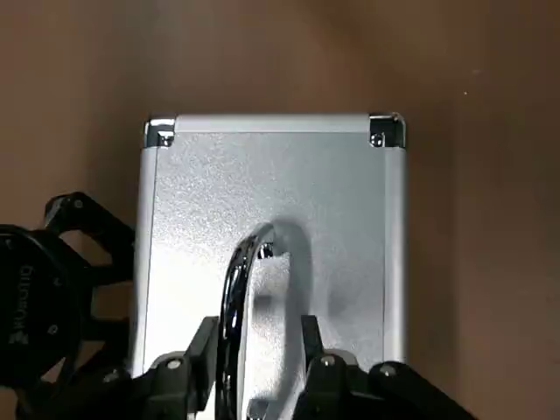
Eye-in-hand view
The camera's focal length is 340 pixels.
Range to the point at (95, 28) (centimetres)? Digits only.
38.7
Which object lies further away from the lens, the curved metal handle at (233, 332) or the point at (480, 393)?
point at (480, 393)
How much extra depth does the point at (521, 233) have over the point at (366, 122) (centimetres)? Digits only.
13.3
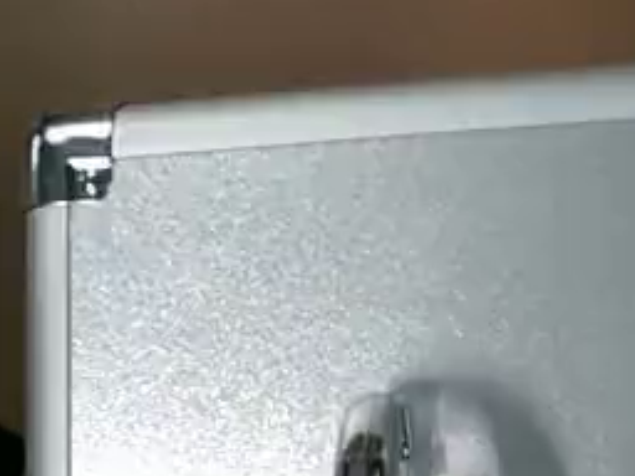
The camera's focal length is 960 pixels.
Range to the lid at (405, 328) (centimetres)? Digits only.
18.9
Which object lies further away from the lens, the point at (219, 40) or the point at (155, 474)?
point at (219, 40)
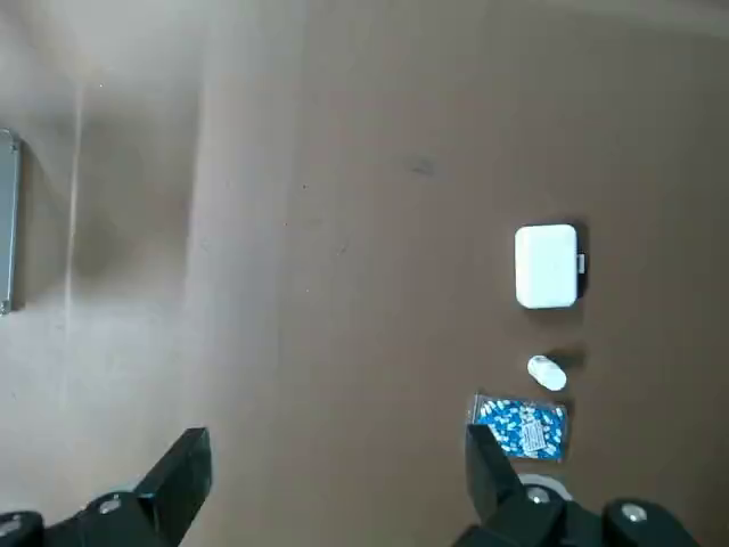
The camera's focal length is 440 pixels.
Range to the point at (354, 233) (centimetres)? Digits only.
60.2
